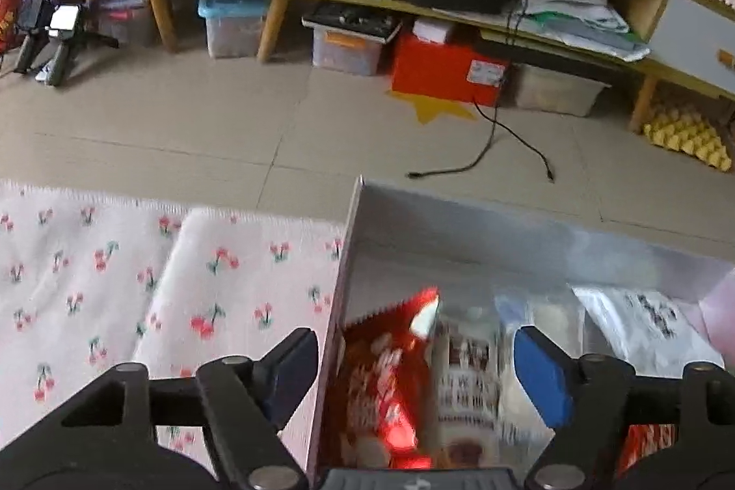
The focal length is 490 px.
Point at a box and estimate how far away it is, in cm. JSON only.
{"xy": [439, 70], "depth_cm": 91.9}
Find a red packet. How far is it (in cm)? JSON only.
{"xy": [378, 396], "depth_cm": 16.9}
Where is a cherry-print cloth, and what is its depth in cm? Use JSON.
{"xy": [27, 291], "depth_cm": 18.9}
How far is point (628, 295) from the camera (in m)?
0.248
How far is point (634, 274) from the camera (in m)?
0.266
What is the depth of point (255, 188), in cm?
71.0
